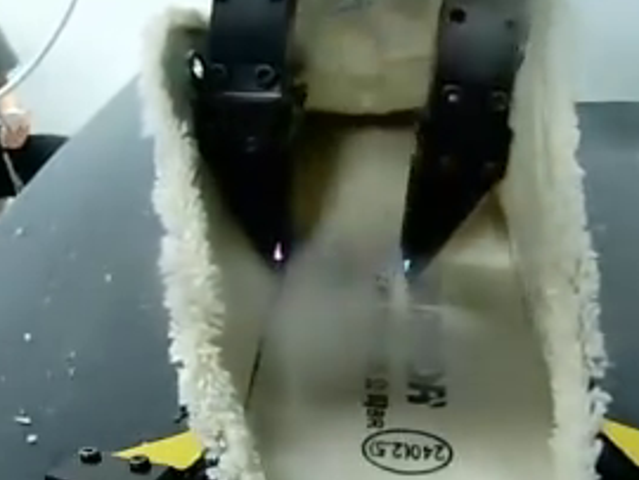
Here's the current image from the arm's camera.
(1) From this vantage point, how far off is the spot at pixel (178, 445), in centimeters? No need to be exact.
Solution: Roughly 9 cm from the viewpoint.
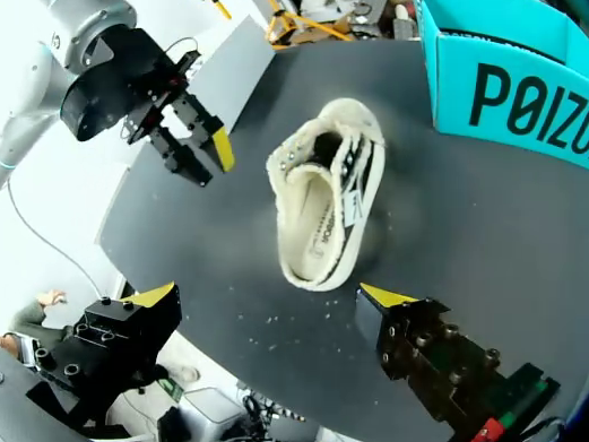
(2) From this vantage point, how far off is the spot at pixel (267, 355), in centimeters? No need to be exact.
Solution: Roughly 27 cm from the viewpoint.
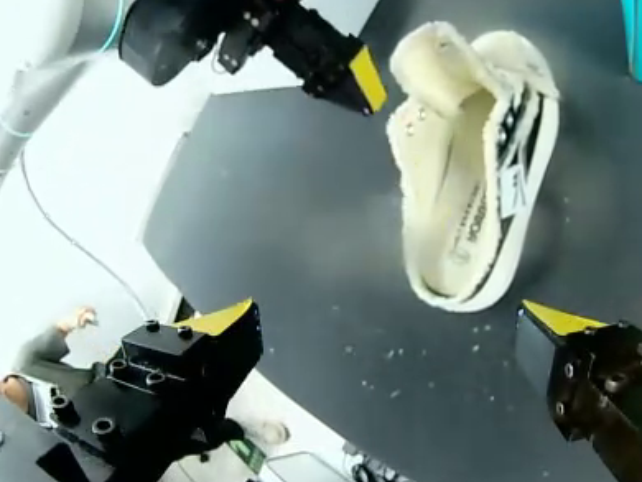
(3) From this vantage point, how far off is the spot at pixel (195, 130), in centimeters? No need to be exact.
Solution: Roughly 71 cm from the viewpoint.
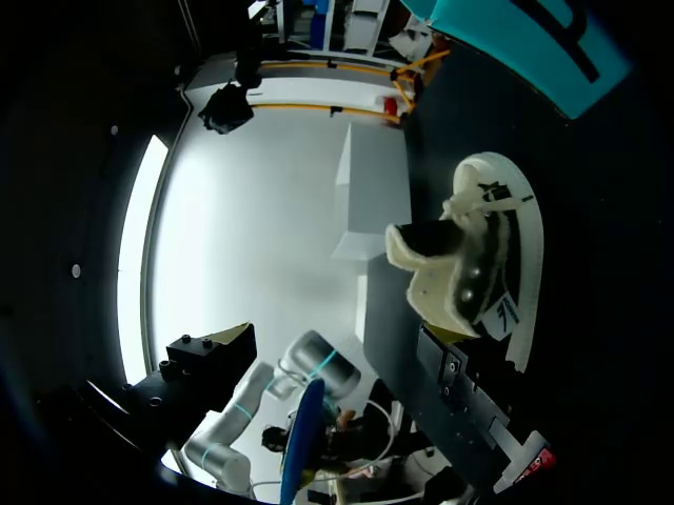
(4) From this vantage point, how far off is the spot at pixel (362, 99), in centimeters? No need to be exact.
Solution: Roughly 195 cm from the viewpoint.
